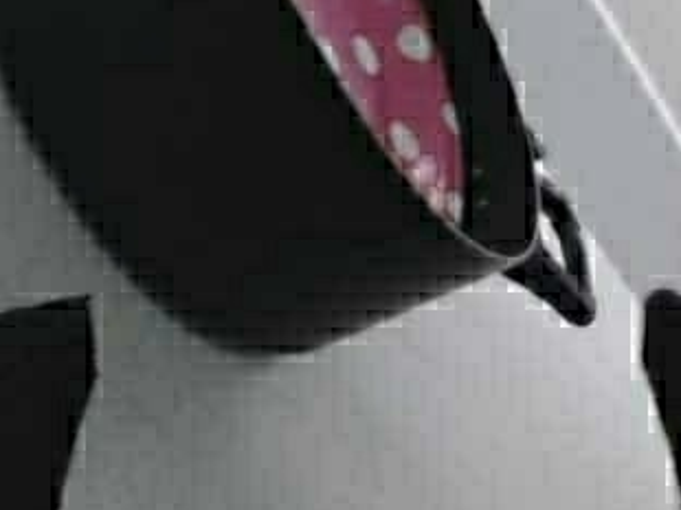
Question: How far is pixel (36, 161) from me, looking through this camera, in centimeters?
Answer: Approximately 38.5 centimeters.

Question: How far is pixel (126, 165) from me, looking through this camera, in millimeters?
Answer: Approximately 404 millimeters.

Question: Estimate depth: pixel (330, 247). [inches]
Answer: Approximately 16.6 inches.

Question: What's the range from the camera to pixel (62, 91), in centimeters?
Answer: Approximately 39.9 centimeters.

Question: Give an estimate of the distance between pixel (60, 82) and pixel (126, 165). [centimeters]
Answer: Approximately 2.9 centimeters.

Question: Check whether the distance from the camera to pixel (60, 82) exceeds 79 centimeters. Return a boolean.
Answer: False

